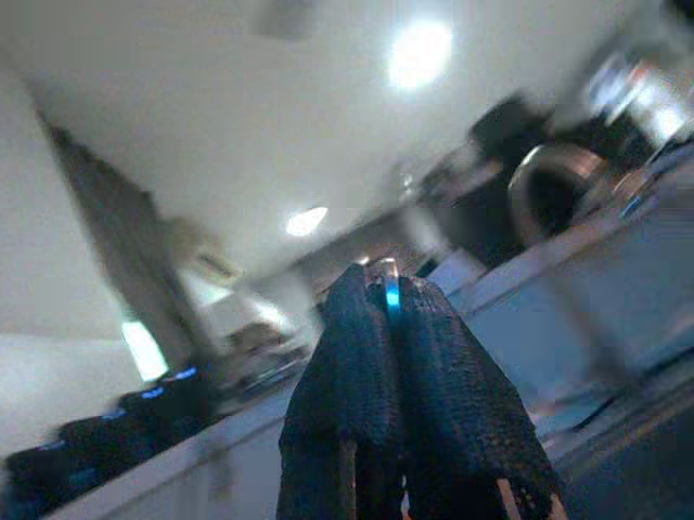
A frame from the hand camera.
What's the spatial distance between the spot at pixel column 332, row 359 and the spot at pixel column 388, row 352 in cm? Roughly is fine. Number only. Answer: 1
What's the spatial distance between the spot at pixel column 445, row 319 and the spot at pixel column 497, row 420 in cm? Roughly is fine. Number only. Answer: 2
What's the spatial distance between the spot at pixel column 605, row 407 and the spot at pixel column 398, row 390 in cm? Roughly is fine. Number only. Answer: 64
